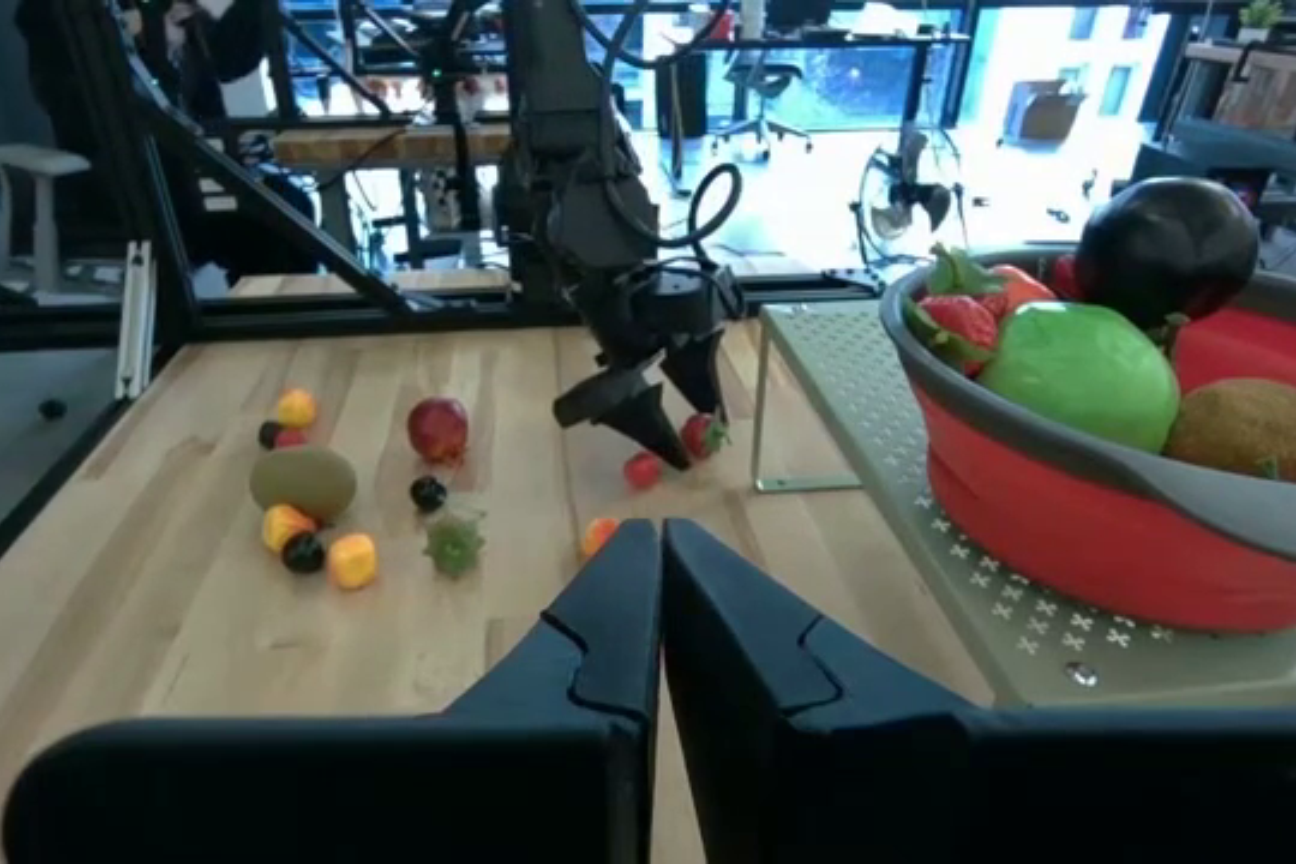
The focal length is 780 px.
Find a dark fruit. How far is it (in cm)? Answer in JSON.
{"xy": [1162, 241], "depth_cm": 27.2}
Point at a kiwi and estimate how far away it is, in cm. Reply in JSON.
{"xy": [1254, 433], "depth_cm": 25.4}
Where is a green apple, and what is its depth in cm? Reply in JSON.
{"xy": [1078, 370], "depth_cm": 25.5}
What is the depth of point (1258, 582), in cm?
22.1
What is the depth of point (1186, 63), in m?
3.189
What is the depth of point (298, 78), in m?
2.052
